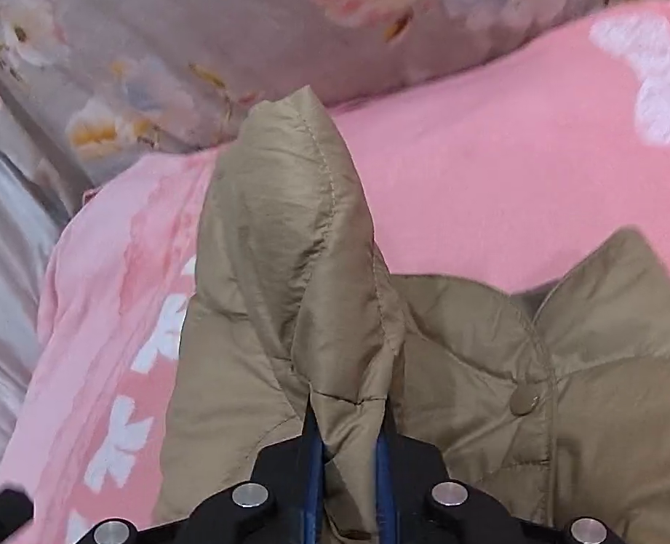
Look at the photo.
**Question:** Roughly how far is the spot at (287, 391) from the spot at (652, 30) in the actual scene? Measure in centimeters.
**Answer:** 59.0 cm

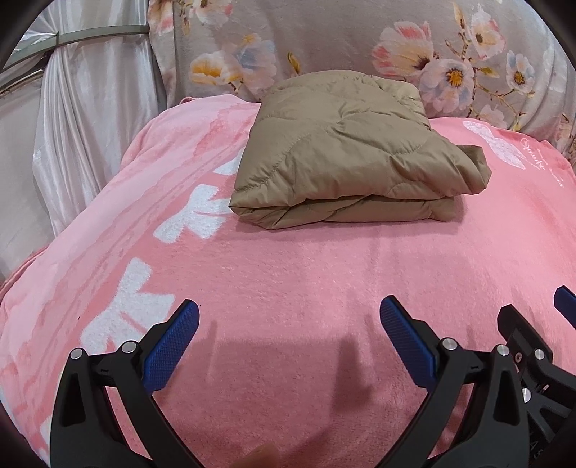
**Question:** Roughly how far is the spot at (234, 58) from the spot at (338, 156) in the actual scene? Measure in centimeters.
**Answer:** 60.6 cm

